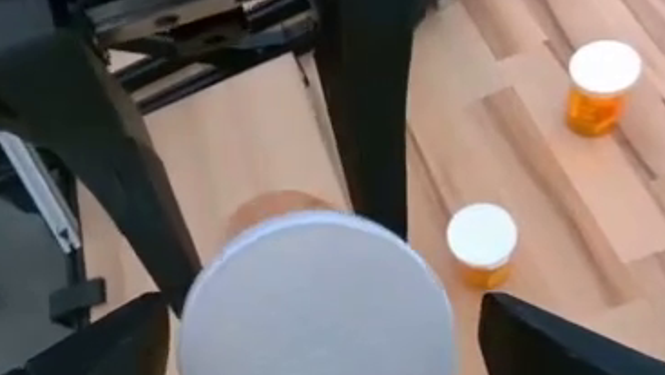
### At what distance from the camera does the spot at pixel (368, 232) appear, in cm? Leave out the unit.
9.5

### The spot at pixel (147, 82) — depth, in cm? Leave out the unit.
62.5

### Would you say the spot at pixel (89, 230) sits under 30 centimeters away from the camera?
no

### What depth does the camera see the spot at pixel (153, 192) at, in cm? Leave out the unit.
12.5

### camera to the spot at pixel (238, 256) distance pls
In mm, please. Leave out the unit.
93

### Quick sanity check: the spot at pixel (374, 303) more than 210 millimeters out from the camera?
no

